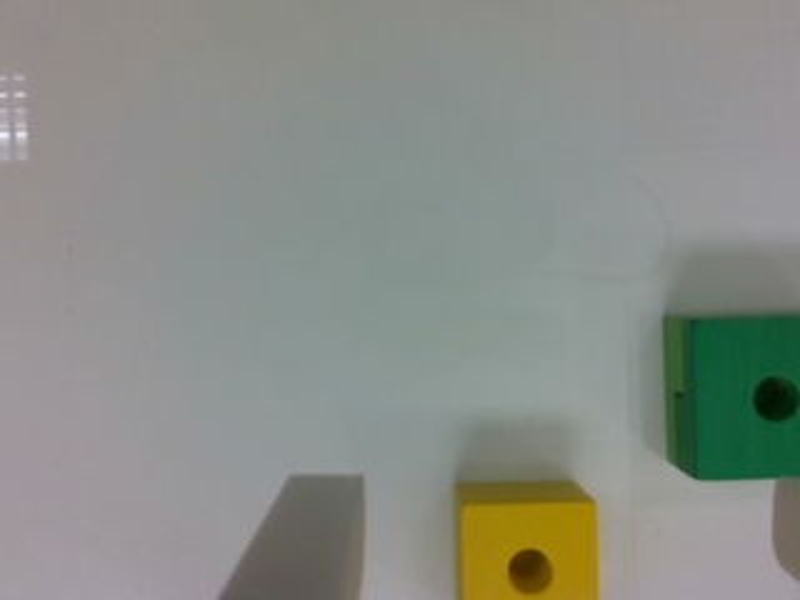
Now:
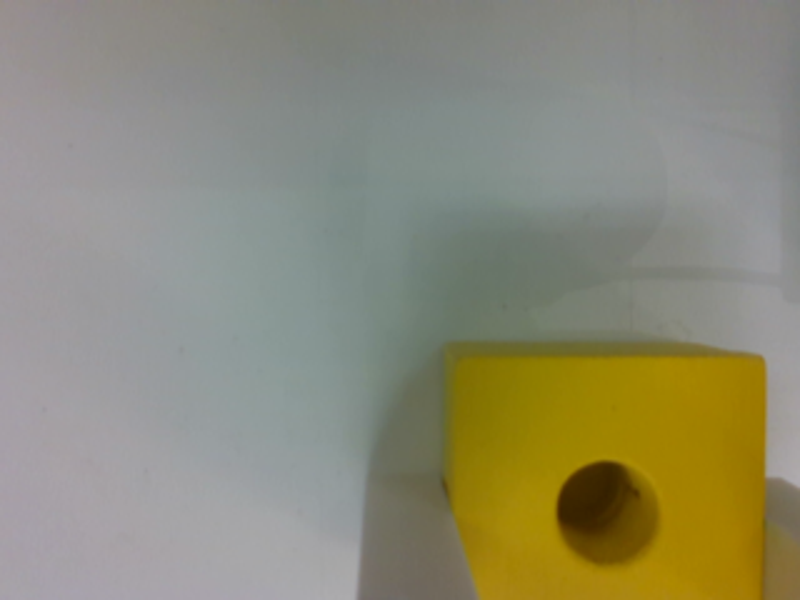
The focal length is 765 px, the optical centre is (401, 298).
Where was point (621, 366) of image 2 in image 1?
[536, 506]
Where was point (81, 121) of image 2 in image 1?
[287, 384]
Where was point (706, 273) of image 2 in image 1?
[584, 447]
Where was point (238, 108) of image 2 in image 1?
[360, 375]
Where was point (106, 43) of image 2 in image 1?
[298, 348]
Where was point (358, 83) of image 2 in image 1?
[416, 362]
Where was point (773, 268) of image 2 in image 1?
[617, 444]
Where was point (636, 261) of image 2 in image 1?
[551, 442]
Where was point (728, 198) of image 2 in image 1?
[594, 411]
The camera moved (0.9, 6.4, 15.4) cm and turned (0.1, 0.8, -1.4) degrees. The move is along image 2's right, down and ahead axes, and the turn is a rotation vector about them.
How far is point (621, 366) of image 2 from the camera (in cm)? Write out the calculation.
In image 1: (536, 506)
Lens distortion: small
Without the rotation = (536, 506) rotated by (-0.1, -0.8, 1.4) degrees = (520, 510)
Shift in y = 510 - 366 = 144 px
Pixels from centre = 510 - 298 = 212 px
Depth = (focal length * move down - pixels from centre * move ahead) / shift = (765 * 6.4 - 212 * 15.4) / 144 = (4896 - 3264.8) / 144 = 1631.2 / 144 = 11.3 cm
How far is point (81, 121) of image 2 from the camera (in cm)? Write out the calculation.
In image 1: (287, 384)
Lens distortion: small
Without the rotation = (287, 384) rotated by (-0.1, -0.8, 1.4) degrees = (274, 383)
Shift in y = 383 - 121 = 262 px
Pixels from centre = 383 - 298 = 85 px
Depth = (focal length * move down - pixels from centre * move ahead) / shift = (765 * 6.4 - 85 * 15.4) / 262 = (4896 - 1309) / 262 = 3587 / 262 = 13.7 cm
